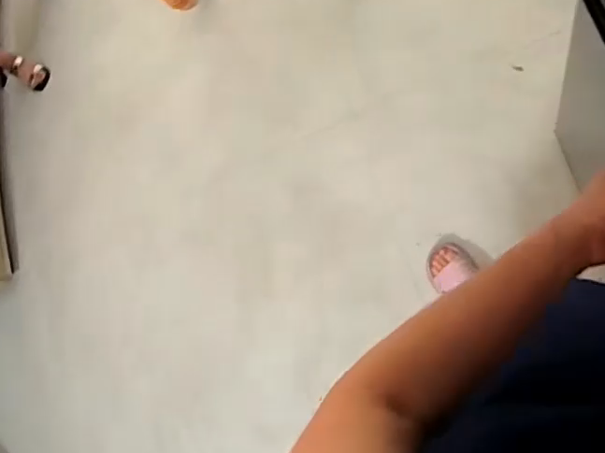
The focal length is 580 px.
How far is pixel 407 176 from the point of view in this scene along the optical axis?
1.44 meters

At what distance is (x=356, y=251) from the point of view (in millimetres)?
1477

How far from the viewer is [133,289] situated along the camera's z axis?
1.71m

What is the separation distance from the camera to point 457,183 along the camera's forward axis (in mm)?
1414
